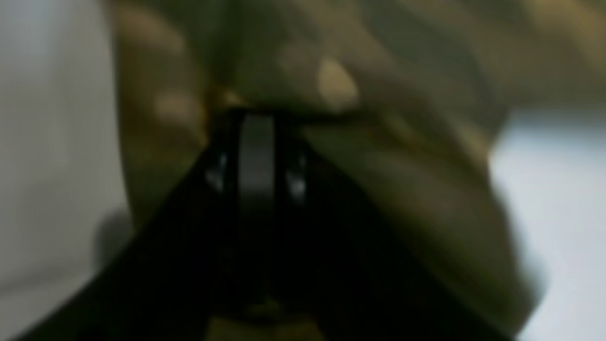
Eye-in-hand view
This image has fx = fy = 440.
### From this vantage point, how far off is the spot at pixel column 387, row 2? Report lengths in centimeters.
Roughly 10.3 cm.

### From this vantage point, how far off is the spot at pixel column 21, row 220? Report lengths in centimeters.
Roughly 10.8 cm.

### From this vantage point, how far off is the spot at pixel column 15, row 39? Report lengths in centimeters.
Roughly 10.4 cm.

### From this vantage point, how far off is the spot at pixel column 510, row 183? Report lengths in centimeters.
Roughly 10.8 cm.

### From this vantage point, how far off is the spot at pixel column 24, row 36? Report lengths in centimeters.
Roughly 10.4 cm.

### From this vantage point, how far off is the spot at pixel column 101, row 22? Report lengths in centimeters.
Roughly 9.9 cm.

